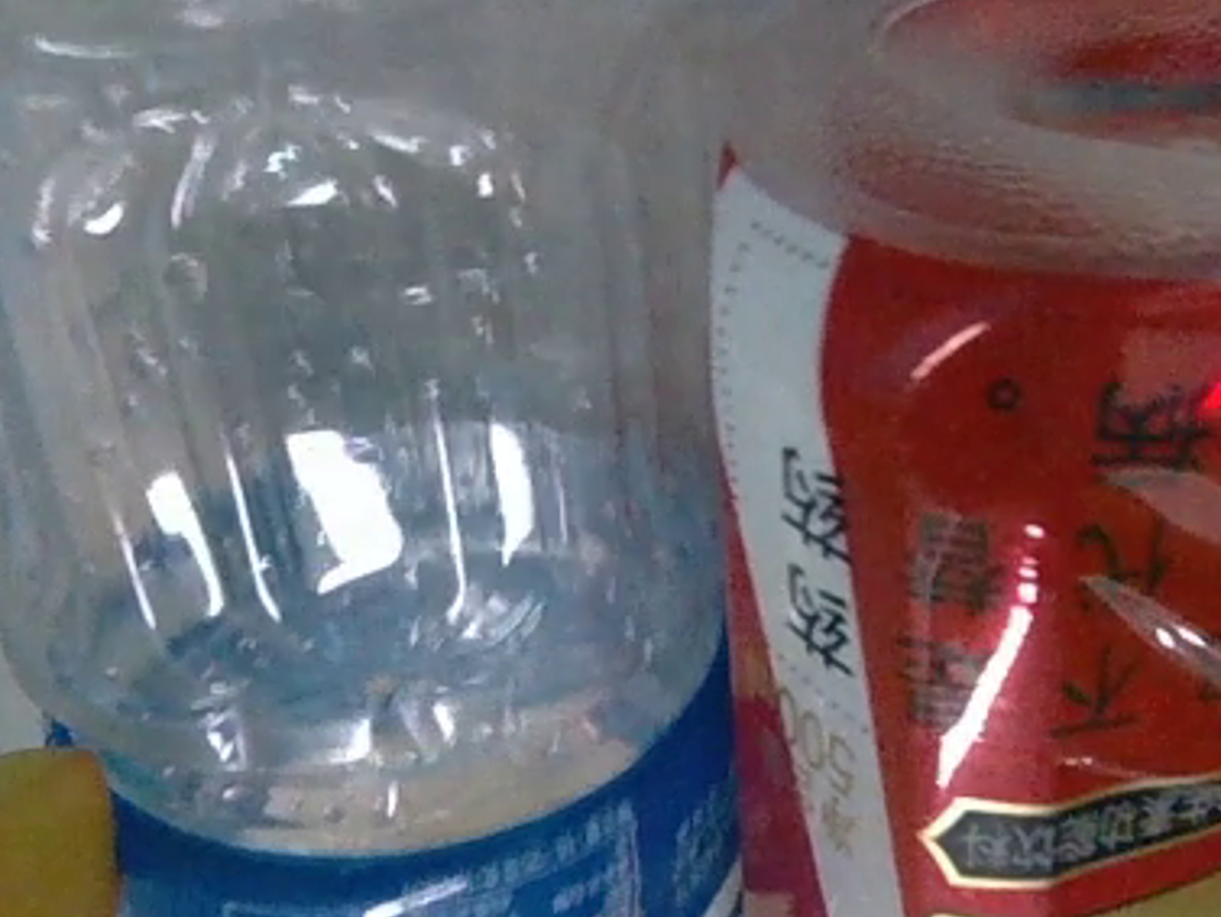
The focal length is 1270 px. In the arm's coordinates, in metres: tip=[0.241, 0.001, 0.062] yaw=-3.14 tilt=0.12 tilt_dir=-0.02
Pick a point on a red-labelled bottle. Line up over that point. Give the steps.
Red-labelled bottle: at (1183, 626)
Where the gripper would land: (752, 814)
Error right in the image: about 0.027 m
Error up in the image: about 0.023 m
Image right, in the arm's axes = (cos(yaw), sin(yaw)) = (cos(-3.14), sin(-3.14)) = (-1.000, -0.002)
Image up, in the arm's axes = (-sin(yaw), cos(yaw)) = (0.002, -1.000)
Move = error right * image right + error up * image up = 0.027 * (-1.000, -0.002) + 0.023 * (0.002, -1.000) = (-0.027, -0.023) m
Target = tip + move = (0.241, 0.001) + (-0.027, -0.023) = (0.214, -0.022) m
Distance to move = sqrt((-0.027)^2 + (-0.023)^2) = 0.035 m
Already lined up (within 0.02 m)? 0.035 >= 0.02, so no
